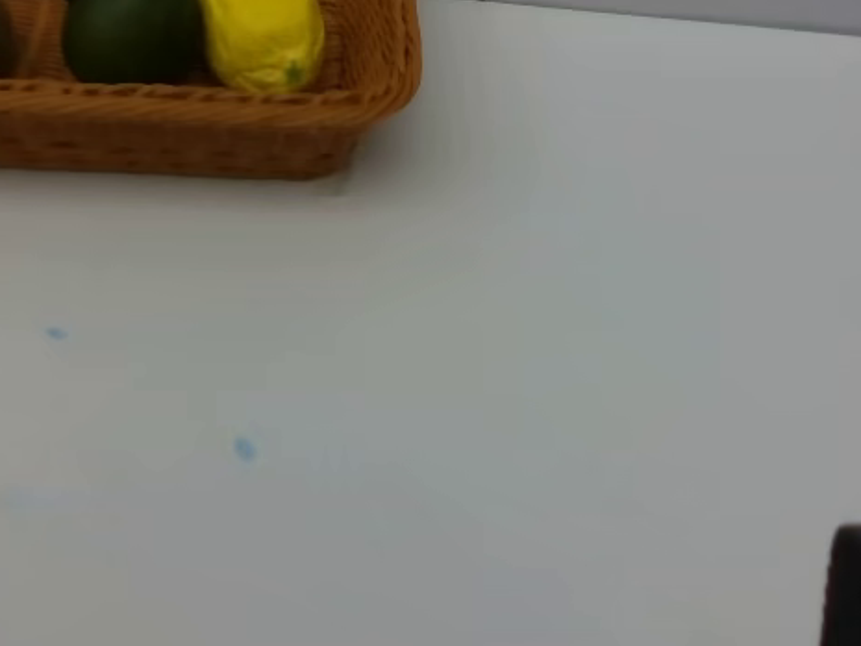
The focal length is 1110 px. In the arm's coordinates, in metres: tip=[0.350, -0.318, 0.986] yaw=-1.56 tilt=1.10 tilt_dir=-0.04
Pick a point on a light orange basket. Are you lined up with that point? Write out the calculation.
Light orange basket: pixel (108, 130)
Spot straight below the gripper: below the image
Error right in the image ~ -0.097 m
Error up in the image ~ 0.344 m
Image right, in the arm's axes = (cos(yaw), sin(yaw)) = (cos(-1.56), sin(-1.56)) = (0.011, -1.000)
Image up, in the arm's axes = (-sin(yaw), cos(yaw)) = (1.000, 0.011)
Move = error right * image right + error up * image up = -0.097 * (0.011, -1.000) + 0.344 * (1.000, 0.011) = (0.343, 0.101) m
New position = tip + move = (0.350, -0.318) + (0.343, 0.101) = (0.693, -0.217) m
Distance to move = sqrt(0.343**2 + 0.101**2) = 0.358 m
Lined up (within 0.02 m)? 0.358 >= 0.02, so no
